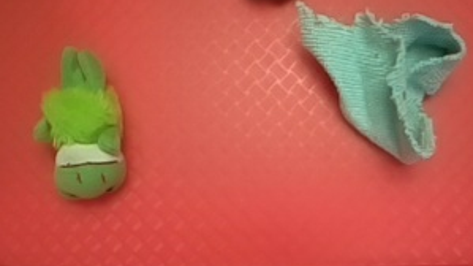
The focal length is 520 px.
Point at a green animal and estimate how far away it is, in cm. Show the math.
Location: (83, 117)
Opposite edges: (70, 47), (84, 199)
Apparent span = √((84 - 70)² + (199 - 47)²) = 153 px
True span ≈ 7.6 cm
Distance from the camera = focal length × true span / apparent span = 520 × 7.6 / 153 = 25.8 cm
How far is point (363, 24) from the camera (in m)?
0.250
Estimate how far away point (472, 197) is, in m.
0.282
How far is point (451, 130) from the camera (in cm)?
28.5
